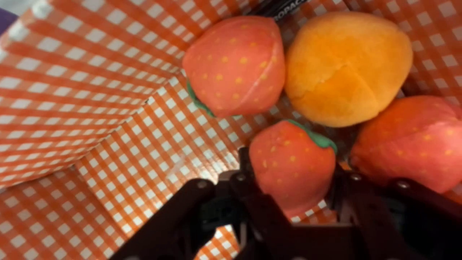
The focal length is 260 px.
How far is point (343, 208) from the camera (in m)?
0.115
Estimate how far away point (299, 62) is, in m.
0.123
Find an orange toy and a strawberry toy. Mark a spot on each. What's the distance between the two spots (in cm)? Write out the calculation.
Orange toy: at (348, 68), depth ≈ 11.5 cm
Strawberry toy: at (292, 155), depth ≈ 12.8 cm
Offset in the image plane ≈ 4.4 cm
Depth offset = 12.8 − 11.5 = 1.3 cm
Distance = √(offset in the image plane² + depth offset²) = √(4.4² + 1.3²) = 4.6 cm
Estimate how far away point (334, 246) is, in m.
0.086
